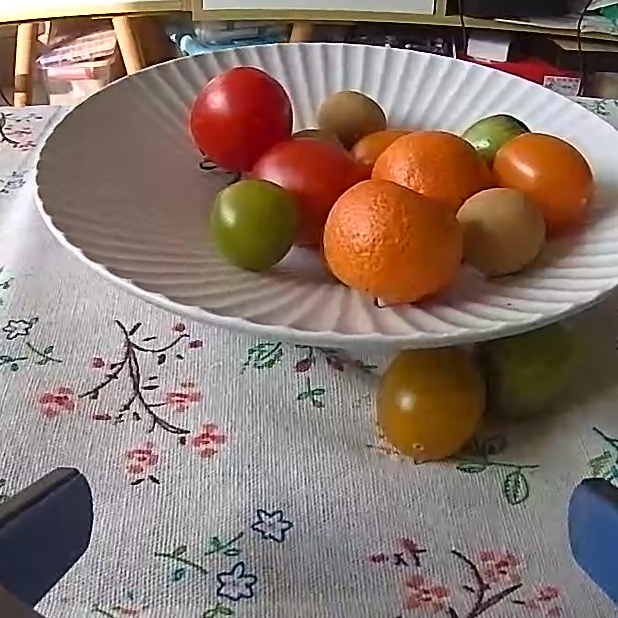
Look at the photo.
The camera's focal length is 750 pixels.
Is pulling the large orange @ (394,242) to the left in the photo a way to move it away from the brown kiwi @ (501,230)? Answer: yes
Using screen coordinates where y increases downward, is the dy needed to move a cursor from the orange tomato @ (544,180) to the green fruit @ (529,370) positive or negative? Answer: positive
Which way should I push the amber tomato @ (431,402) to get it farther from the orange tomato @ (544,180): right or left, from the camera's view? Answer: left
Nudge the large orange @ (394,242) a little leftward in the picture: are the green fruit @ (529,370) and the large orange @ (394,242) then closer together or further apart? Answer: further apart
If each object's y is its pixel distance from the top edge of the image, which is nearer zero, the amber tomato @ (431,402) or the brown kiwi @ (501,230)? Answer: the brown kiwi
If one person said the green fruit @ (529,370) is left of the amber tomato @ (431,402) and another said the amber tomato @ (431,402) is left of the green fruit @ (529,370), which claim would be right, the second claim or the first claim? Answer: the second claim
